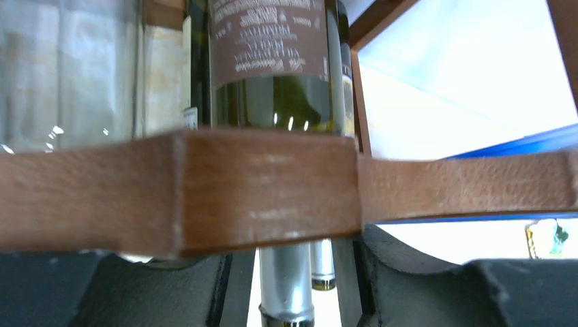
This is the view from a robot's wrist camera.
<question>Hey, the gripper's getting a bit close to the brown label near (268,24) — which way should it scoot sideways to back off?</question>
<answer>right</answer>
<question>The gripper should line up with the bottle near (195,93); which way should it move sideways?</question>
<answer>left</answer>
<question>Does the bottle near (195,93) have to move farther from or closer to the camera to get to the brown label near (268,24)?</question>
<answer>closer</answer>
